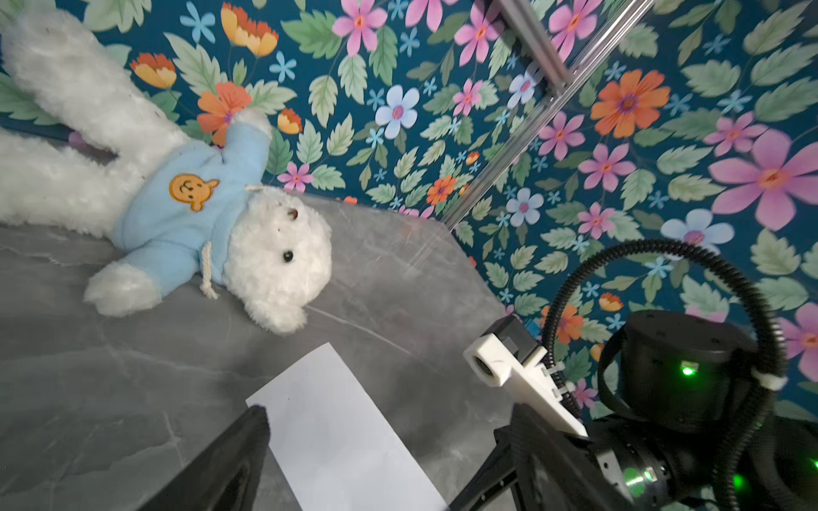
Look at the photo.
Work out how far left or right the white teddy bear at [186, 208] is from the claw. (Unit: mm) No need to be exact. Left 184mm
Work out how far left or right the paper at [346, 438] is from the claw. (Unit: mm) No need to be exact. Left 35mm
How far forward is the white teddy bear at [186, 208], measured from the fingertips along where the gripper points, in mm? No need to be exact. 181mm
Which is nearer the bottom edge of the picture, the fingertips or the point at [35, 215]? The fingertips
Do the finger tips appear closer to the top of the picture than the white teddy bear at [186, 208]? No
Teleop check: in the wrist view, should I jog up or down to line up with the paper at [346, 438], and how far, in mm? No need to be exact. Down 110mm
